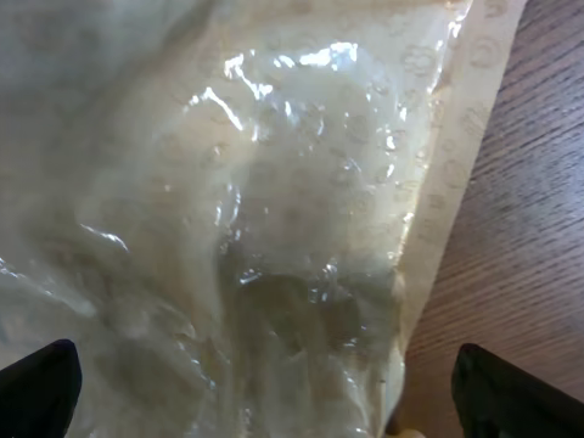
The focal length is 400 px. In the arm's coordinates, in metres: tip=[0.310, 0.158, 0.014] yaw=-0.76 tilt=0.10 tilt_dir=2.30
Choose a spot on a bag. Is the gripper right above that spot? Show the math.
Bag: pixel (178, 164)
Spot straight below the gripper: (271, 312)
Error right in the image ≈ -0.024 m
Error up in the image ≈ 0.042 m
Image right, in the arm's axes = (cos(yaw), sin(yaw)) = (cos(-0.76), sin(-0.76)) = (0.725, -0.689)
Image up, in the arm's axes = (-sin(yaw), cos(yaw)) = (0.689, 0.725)
Move = error right * image right + error up * image up = -0.024 * (0.725, -0.689) + 0.042 * (0.689, 0.725) = (0.012, 0.047) m
New position = tip + move = (0.310, 0.158) + (0.012, 0.047) = (0.322, 0.205) m
Distance to move = sqrt(0.012^2 + 0.047^2) = 0.049 m
Lined up (within 0.02 m)? 0.049 >= 0.02, so no
